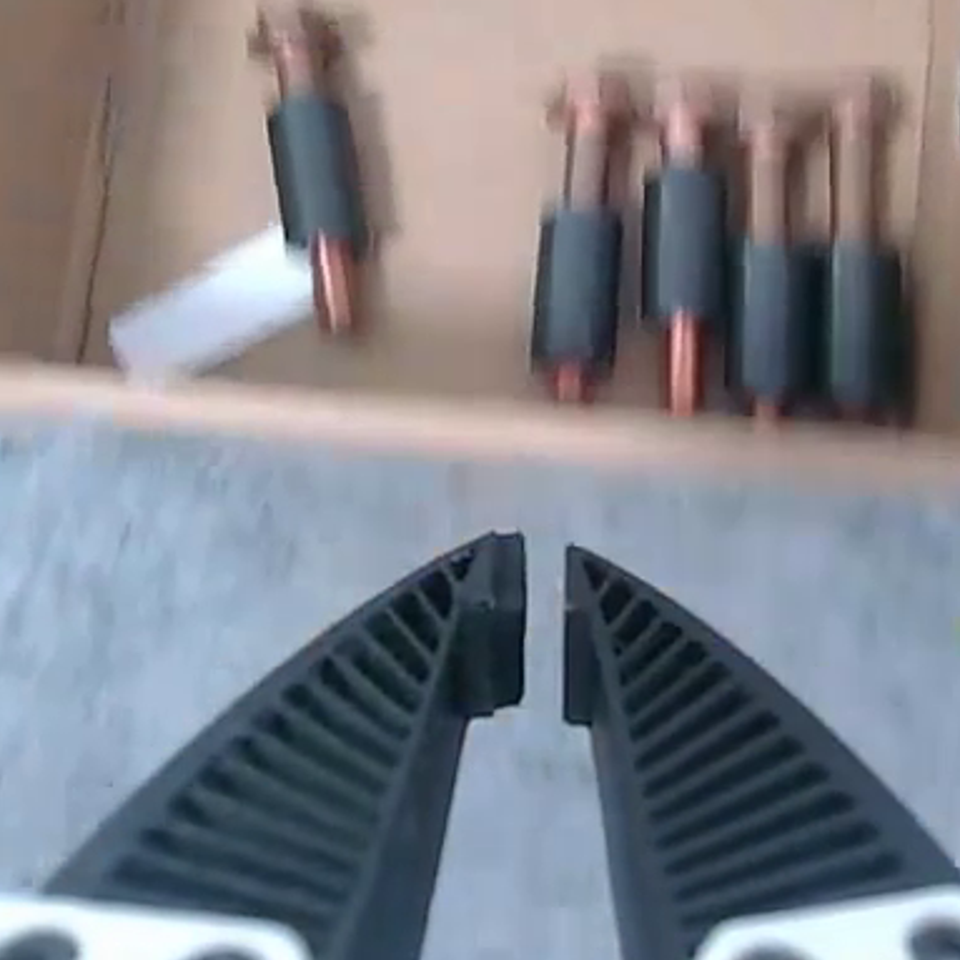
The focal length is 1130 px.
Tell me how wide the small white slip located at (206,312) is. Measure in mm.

21 mm

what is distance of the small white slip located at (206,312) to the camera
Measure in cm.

25.0 cm

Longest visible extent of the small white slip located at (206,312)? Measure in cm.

4.6 cm

